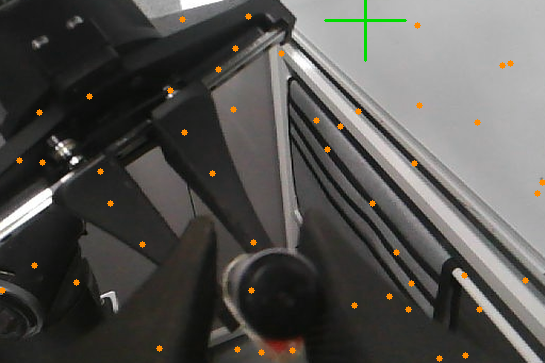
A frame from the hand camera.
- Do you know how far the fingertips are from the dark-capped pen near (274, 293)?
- 3.3cm.
